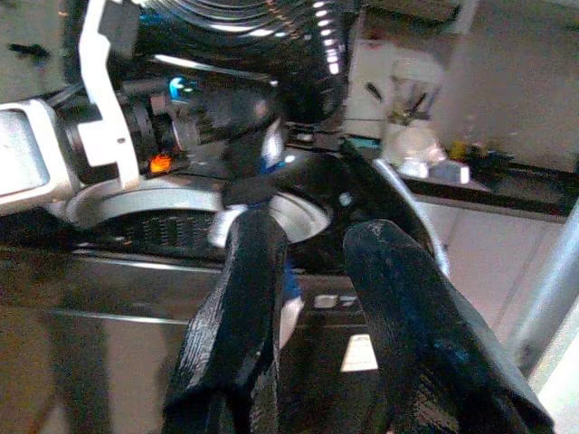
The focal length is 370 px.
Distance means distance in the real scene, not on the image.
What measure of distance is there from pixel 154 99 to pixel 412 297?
20.7cm

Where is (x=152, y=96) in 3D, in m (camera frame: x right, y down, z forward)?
(-0.083, -0.071, 0.224)

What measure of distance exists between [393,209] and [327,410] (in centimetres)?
25.8

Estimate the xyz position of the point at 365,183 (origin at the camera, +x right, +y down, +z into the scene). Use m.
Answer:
(0.122, -0.045, 0.579)

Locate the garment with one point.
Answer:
(270,146)

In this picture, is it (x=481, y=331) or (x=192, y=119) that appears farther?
(x=192, y=119)

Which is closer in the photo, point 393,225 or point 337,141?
point 393,225

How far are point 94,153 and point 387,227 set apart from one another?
177 millimetres

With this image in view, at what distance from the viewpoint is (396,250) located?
0.267 ft

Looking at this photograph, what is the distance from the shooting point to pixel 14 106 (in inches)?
7.17

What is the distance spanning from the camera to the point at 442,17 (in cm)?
114.5

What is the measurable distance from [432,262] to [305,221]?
0.554 metres

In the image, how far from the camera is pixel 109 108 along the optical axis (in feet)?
0.686

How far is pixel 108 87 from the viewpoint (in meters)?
0.212

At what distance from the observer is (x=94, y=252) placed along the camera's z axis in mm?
295

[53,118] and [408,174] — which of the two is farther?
[408,174]

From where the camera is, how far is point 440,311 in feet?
0.210

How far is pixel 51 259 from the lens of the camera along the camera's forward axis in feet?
0.930
